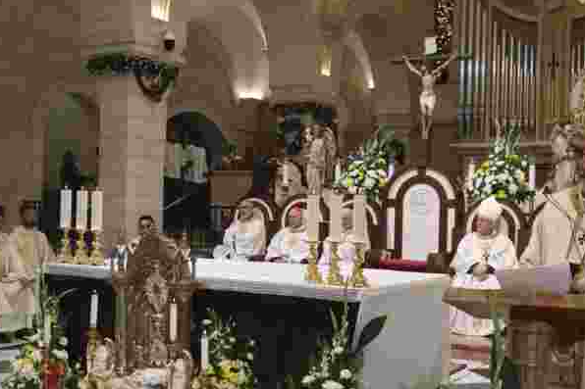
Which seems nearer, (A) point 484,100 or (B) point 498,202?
(B) point 498,202

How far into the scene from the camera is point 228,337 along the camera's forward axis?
485cm

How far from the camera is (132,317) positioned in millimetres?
4802

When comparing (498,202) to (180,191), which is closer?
(498,202)

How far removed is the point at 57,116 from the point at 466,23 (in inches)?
385

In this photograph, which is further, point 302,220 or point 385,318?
point 302,220

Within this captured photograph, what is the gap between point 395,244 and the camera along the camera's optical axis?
387 inches

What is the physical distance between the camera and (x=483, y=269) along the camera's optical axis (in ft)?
19.3

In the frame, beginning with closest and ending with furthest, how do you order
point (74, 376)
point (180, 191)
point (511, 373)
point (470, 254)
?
point (511, 373) < point (74, 376) < point (470, 254) < point (180, 191)

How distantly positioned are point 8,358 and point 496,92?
1067cm

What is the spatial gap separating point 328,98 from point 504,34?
4092 millimetres

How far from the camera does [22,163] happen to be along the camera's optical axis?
13720 mm

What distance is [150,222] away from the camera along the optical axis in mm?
5359

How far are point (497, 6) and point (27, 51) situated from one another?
29.8ft

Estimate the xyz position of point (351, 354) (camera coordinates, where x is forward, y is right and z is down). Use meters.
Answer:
(4.31, 0.36, 0.96)

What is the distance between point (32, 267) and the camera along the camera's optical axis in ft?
27.7

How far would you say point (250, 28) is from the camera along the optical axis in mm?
17741

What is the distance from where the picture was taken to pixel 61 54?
1458cm

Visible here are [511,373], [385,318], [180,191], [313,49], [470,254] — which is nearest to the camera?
[511,373]

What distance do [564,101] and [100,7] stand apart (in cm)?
855

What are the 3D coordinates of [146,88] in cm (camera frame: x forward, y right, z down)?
(972, -188, -136)

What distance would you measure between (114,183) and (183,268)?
526 centimetres

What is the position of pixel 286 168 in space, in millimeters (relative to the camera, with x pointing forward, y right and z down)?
(11398, -90, -405)
